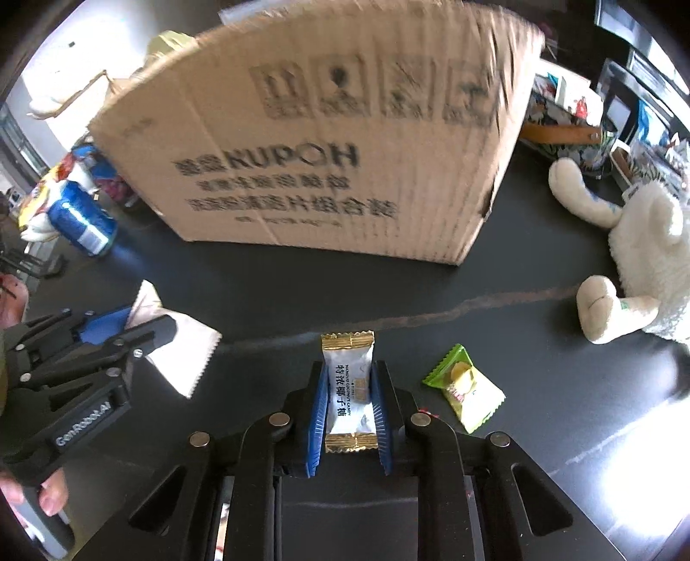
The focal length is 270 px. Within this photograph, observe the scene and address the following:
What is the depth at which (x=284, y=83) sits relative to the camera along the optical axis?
0.069 metres

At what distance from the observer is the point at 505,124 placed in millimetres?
66

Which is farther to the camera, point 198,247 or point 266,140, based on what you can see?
point 198,247

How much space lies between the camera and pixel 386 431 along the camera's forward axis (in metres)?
0.073

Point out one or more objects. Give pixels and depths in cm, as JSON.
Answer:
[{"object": "box", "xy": [328, 143], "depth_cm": 9.5}]

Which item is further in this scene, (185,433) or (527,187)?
(527,187)

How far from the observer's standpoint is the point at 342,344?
0.123 metres

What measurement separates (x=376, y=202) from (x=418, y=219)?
24 millimetres

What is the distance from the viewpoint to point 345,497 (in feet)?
0.402

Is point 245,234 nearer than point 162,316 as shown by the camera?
No

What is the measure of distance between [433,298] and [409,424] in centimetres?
10.5

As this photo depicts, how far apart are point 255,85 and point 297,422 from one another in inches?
4.64

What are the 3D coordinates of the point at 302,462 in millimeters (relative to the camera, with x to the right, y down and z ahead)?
(-13, 45, 61)

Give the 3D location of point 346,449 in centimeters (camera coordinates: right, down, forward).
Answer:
(-0.1, 6.7, 10.3)

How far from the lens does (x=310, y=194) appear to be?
12.9 cm

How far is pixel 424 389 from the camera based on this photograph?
0.471 ft

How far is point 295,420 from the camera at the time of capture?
7.7cm

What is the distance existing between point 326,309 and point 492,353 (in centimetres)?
11.0
